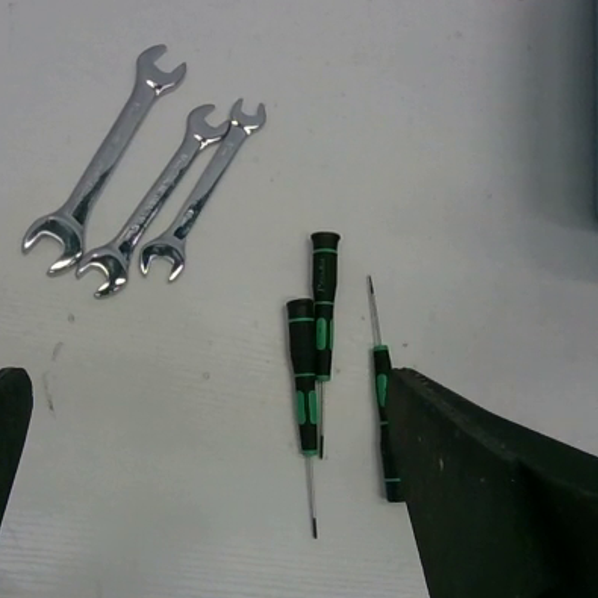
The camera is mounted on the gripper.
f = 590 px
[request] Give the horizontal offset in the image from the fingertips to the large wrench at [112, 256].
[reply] 6.9 centimeters left, more or less.
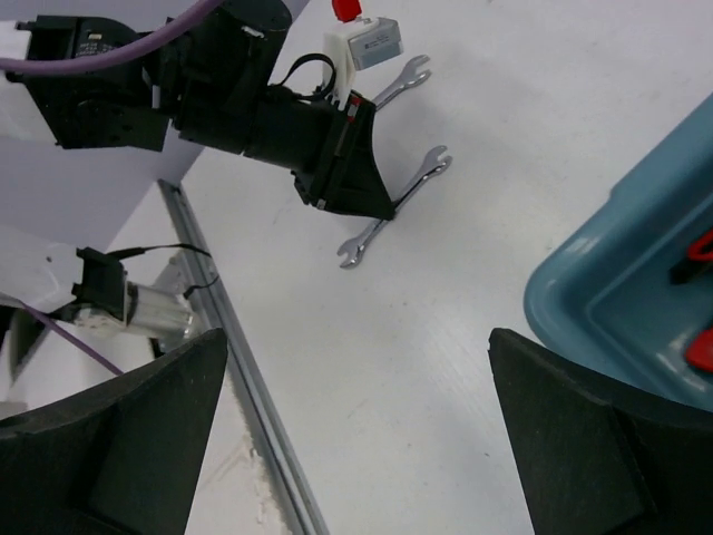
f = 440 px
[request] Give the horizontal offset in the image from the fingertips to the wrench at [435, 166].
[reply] 7.5 centimeters right, more or less.
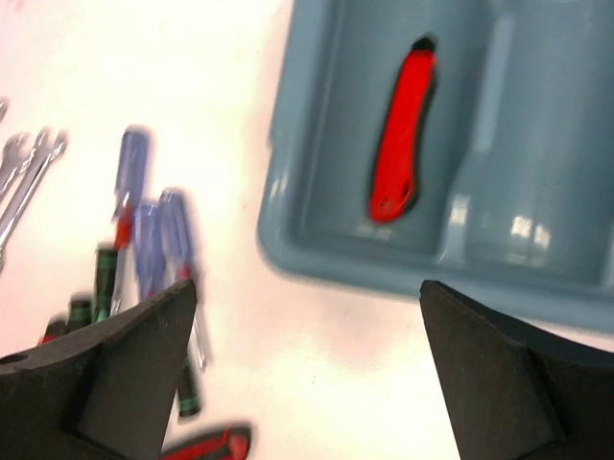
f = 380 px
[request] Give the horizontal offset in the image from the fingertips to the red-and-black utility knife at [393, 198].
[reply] 6.8 centimeters right, more or less.
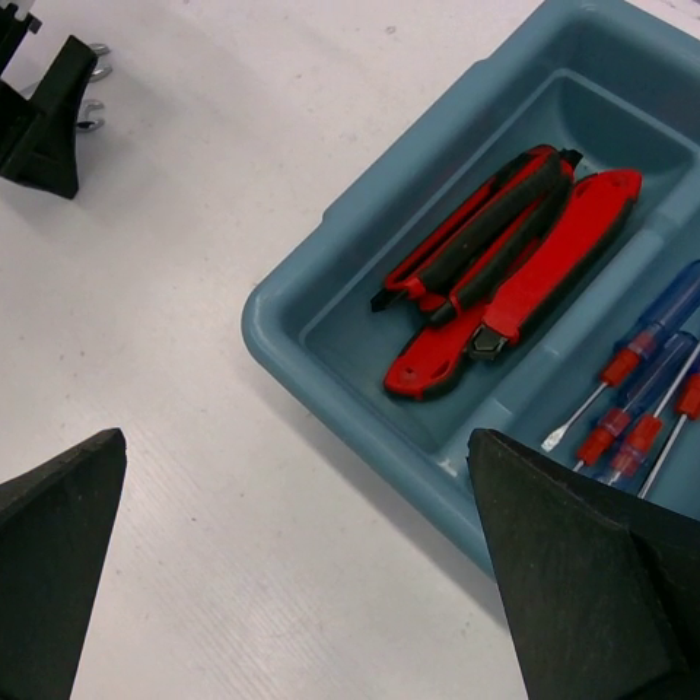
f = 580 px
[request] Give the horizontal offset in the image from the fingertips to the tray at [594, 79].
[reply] 18.9 centimeters right, more or less.
